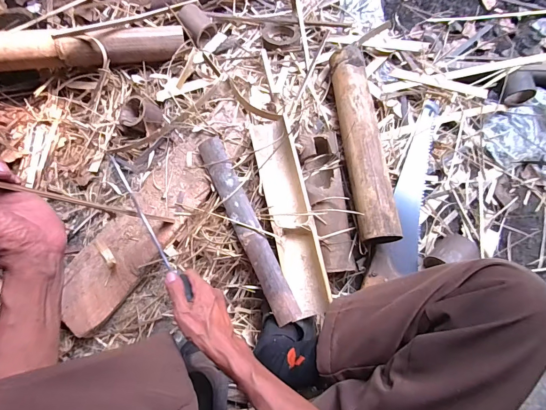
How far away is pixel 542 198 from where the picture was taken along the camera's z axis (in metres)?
0.752

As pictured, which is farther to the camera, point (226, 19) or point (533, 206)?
point (226, 19)

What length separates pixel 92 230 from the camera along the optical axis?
718 mm

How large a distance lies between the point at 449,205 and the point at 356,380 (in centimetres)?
45.5

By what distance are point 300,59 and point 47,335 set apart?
2.381 ft

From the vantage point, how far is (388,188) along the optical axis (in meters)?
0.633

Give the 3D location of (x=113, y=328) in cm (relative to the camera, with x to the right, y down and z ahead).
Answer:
(-31.8, 24.6, 66.6)

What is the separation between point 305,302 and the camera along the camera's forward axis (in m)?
0.632

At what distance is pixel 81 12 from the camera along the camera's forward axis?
889 mm

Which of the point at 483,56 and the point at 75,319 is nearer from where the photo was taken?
the point at 75,319

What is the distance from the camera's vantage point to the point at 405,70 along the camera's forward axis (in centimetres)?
77.9

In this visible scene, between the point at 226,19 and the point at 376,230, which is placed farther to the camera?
the point at 226,19

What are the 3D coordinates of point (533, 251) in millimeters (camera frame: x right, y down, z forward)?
(554, 98, 712)

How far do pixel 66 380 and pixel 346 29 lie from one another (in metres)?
0.877

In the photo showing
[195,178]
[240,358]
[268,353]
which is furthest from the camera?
[195,178]

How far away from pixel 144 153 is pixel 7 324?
51.2cm

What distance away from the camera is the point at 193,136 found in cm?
72.7

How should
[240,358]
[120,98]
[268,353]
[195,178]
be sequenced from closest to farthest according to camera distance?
[240,358] < [268,353] < [195,178] < [120,98]

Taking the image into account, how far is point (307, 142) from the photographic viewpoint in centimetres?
69.1

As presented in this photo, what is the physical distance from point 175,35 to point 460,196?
74.8 centimetres

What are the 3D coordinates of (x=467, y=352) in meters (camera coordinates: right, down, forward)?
(0.205, 0.155, 0.352)

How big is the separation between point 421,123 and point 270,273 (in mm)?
472

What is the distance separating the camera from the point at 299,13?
31.78 inches
